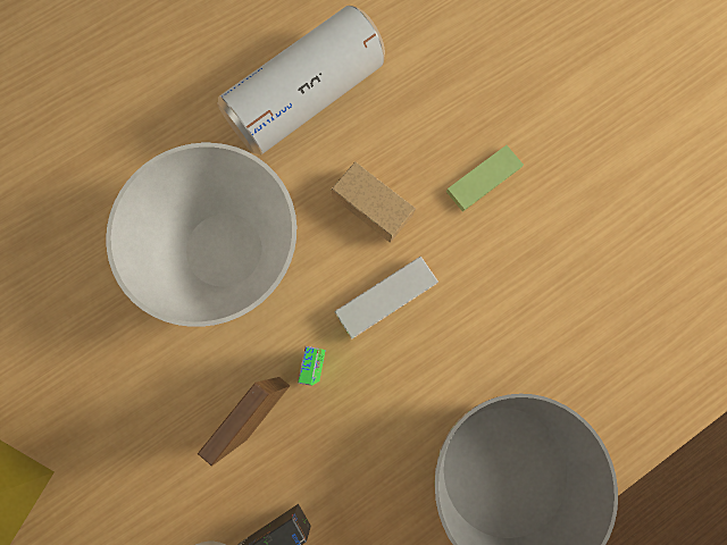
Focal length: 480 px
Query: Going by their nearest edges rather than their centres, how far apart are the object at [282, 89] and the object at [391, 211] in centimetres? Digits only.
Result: 5.1
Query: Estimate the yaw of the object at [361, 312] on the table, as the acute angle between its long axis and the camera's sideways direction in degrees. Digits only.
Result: 33
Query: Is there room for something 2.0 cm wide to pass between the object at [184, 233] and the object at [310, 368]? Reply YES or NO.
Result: YES
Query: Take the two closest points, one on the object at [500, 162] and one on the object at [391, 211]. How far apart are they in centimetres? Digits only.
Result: 3.5
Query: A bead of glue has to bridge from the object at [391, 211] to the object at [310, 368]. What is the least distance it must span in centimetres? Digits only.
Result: 10.0
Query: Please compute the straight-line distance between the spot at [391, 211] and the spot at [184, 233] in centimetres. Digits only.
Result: 16.5
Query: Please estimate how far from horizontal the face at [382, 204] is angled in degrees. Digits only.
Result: 0
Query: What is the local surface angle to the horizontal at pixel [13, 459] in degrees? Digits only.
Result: 90
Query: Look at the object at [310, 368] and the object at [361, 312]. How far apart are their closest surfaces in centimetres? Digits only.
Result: 2.2
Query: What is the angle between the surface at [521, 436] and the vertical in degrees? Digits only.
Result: 90
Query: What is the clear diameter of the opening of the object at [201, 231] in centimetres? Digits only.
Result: 12.4
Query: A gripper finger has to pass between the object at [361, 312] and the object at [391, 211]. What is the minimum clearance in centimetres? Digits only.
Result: 2.4
